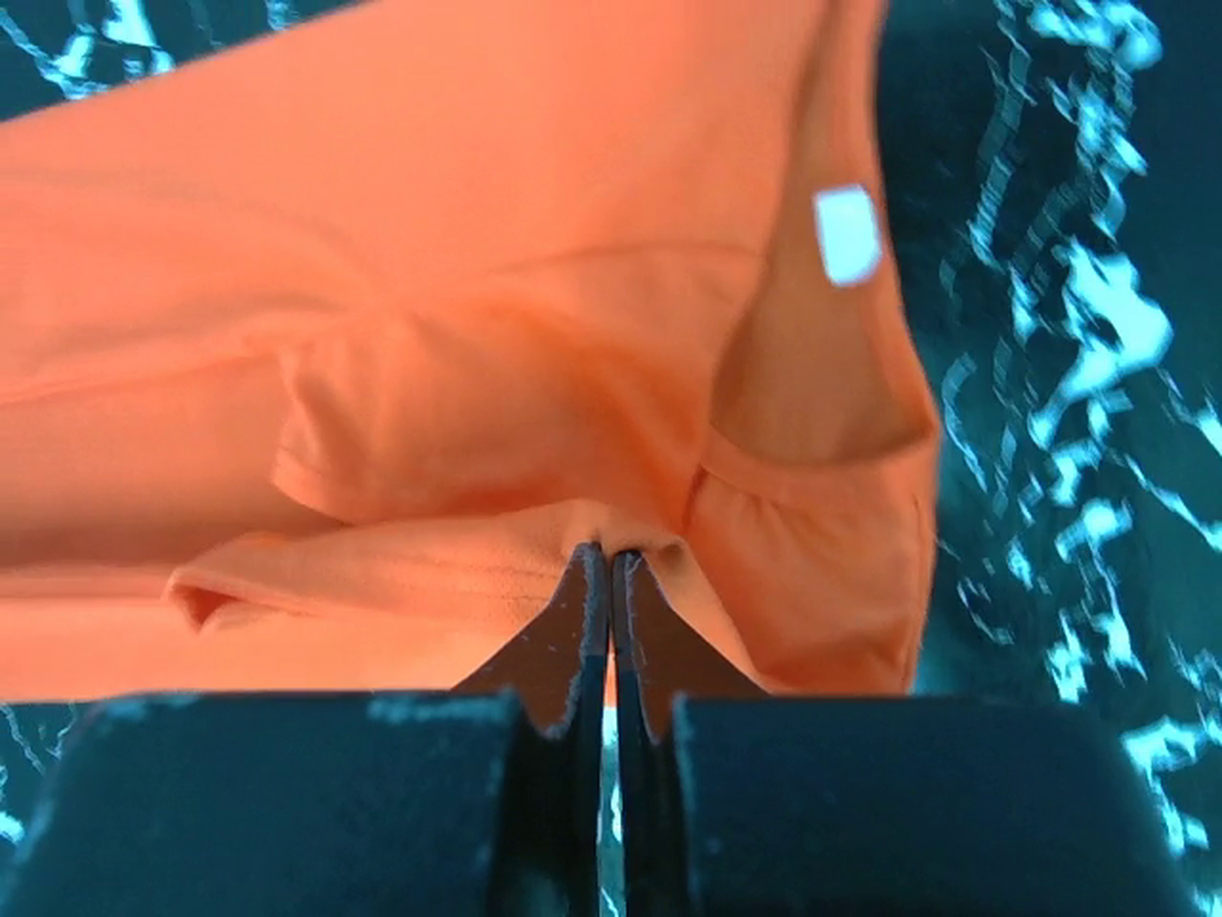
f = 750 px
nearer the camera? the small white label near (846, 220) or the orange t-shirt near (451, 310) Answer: Closer: the small white label
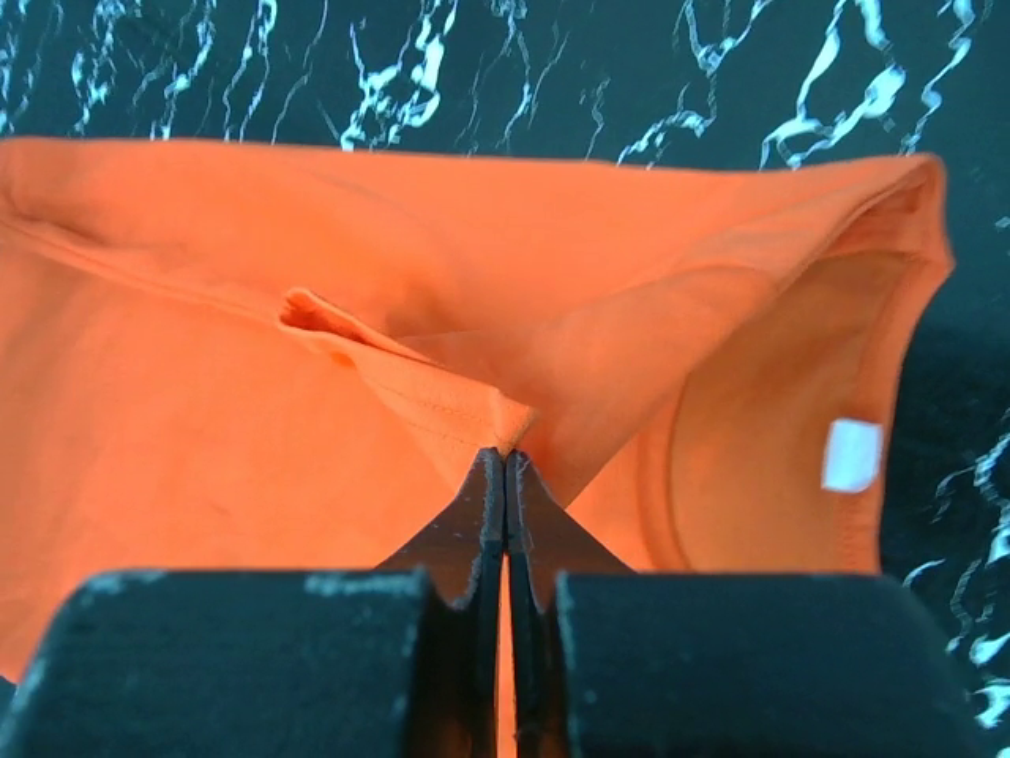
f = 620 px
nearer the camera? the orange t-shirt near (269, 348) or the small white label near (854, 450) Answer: Closer: the small white label
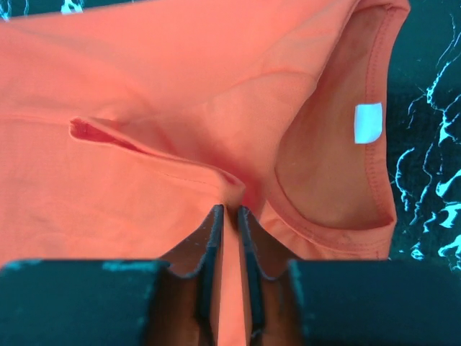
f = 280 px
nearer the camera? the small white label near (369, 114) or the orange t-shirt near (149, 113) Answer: Closer: the small white label
